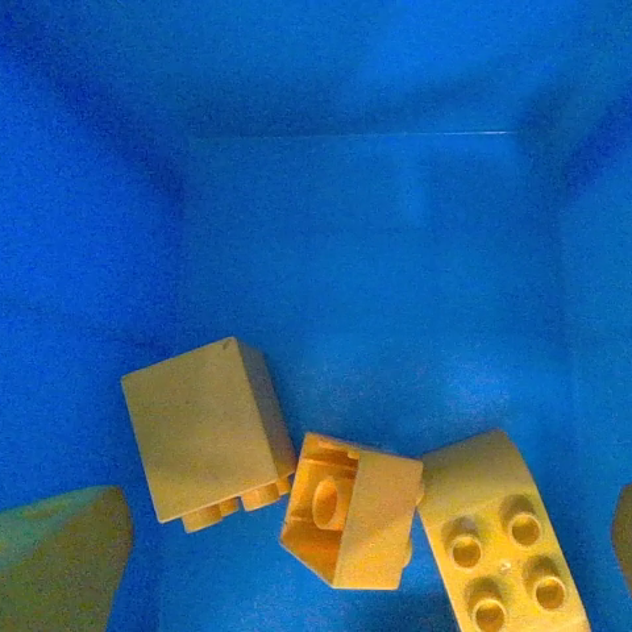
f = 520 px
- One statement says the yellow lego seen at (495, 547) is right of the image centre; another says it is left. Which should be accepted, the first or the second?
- The first.
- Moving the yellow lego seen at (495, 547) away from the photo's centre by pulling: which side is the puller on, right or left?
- Right.
